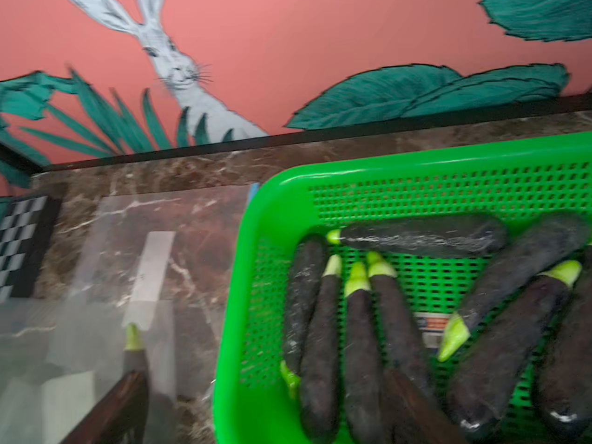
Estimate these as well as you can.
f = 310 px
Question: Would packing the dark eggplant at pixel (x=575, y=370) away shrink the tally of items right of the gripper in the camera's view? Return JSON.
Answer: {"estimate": "yes"}

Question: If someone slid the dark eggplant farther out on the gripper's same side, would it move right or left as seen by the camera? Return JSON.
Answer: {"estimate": "right"}

